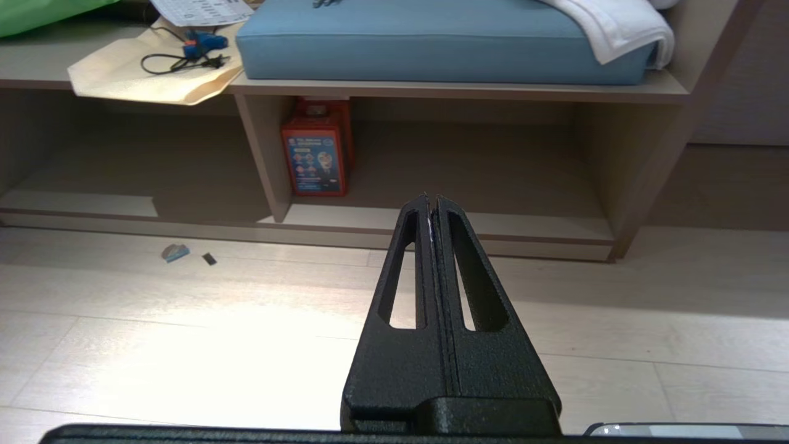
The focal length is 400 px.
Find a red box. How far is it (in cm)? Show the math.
Pixel: (313, 147)
Edge pixels: (309, 117), (320, 195)
Size in pixels = √((320 - 309)² + (195 - 117)²) = 79 px
True size ≈ 19.6 cm
Distance = focal length × true size / size in pixels = 400 × 19.6 / 79 = 99.2 cm
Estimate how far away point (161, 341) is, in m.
0.830
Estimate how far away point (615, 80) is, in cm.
68.5
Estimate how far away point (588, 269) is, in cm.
93.6
